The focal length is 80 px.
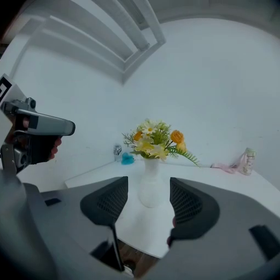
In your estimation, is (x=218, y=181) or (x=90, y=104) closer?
(x=218, y=181)

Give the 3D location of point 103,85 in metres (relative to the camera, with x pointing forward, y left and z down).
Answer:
(0.619, 0.329, -0.466)

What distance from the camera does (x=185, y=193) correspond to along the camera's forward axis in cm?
6.0

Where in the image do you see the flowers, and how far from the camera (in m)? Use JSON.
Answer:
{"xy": [156, 139], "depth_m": 0.202}

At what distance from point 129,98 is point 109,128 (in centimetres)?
35.9

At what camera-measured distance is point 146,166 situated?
0.265m

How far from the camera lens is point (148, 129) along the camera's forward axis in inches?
7.73

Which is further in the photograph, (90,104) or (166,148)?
(90,104)

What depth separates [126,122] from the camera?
2.731 ft

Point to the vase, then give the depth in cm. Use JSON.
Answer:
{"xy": [150, 185], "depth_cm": 25.5}

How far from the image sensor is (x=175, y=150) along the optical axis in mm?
203

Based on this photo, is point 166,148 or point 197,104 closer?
point 166,148

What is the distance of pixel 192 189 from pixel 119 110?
34.06 inches

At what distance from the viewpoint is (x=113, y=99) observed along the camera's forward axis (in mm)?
734

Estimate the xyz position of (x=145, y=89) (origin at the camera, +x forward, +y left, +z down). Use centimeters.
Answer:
(69.0, -4.5, -46.0)

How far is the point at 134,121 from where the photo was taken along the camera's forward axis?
78.1 cm

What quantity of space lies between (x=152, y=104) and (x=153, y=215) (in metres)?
0.727

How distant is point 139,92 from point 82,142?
647mm

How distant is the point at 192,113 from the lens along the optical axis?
0.515 metres
